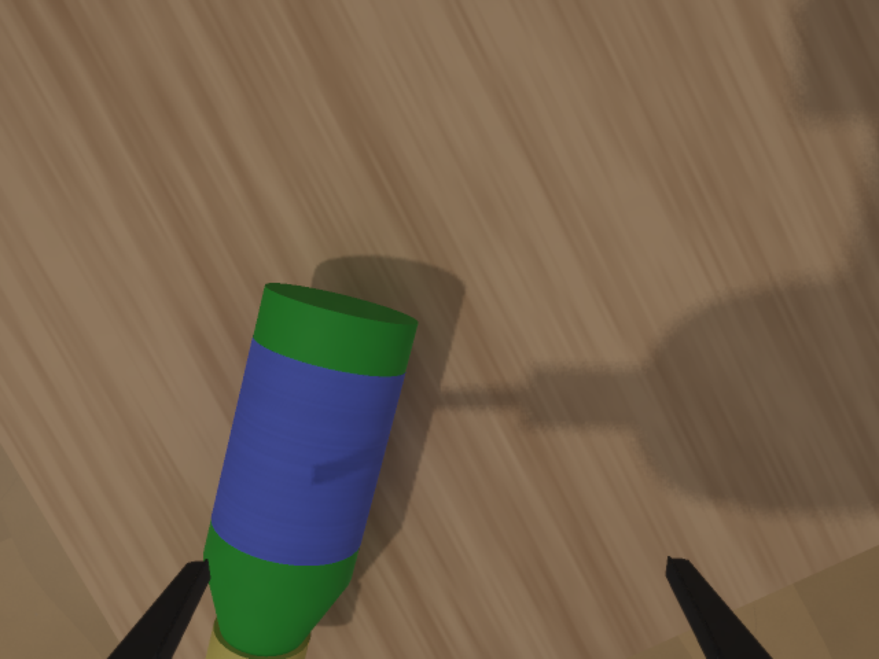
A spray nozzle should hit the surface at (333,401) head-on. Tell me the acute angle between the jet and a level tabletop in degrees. 72 deg
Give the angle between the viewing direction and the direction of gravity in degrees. 7 deg
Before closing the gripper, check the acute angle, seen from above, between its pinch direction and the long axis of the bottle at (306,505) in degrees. 75 deg
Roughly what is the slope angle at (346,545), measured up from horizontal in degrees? 61 deg
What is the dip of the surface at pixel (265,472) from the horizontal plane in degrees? 15 deg
